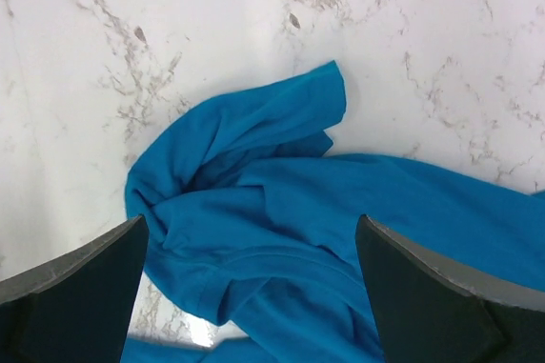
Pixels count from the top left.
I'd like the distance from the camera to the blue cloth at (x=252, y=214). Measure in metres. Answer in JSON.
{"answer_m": 0.266}
